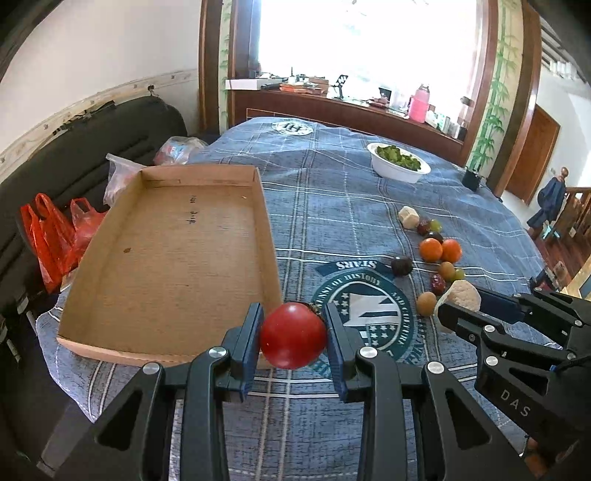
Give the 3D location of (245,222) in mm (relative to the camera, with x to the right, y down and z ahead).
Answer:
(-63, -36, 293)

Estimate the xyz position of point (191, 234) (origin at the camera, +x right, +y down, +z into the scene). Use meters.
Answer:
(-0.125, -0.020, 0.262)

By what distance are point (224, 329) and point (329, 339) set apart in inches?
4.84

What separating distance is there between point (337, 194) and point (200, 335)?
304 mm

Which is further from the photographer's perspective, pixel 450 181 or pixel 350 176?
pixel 450 181

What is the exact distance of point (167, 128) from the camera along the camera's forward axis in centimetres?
95.6

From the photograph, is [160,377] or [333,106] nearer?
[160,377]

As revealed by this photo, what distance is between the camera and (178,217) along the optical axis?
0.924 feet

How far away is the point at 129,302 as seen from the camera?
180 mm

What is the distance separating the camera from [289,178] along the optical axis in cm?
39.1

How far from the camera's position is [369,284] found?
24.6 centimetres

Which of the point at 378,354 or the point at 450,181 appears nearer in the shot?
the point at 378,354

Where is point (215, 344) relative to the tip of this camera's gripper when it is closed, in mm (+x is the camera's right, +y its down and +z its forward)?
(-66, 45, 45)

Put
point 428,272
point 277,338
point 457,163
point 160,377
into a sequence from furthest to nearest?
point 457,163 > point 428,272 > point 277,338 > point 160,377

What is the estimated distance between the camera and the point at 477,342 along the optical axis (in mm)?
90

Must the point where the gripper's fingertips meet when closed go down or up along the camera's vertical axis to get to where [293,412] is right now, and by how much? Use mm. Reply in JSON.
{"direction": "down", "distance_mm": 89}

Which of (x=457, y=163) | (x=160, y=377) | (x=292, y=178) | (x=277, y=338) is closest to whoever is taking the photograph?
(x=160, y=377)

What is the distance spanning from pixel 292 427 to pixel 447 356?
17.2 centimetres

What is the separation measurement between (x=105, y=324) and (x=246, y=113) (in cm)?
120.5

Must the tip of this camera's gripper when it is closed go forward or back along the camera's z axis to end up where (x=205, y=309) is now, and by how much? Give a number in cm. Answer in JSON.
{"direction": "forward", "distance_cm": 6.6}

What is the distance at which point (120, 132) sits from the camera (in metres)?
0.736

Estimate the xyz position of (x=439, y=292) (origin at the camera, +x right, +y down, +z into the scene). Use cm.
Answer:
(17.8, 5.0, 23.2)

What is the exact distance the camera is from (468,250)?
306 millimetres

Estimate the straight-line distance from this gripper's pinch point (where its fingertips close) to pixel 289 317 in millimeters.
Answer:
32

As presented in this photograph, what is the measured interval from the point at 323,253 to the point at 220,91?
1431mm

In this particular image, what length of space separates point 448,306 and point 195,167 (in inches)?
14.62

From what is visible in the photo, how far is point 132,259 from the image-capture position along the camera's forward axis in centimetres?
21.7
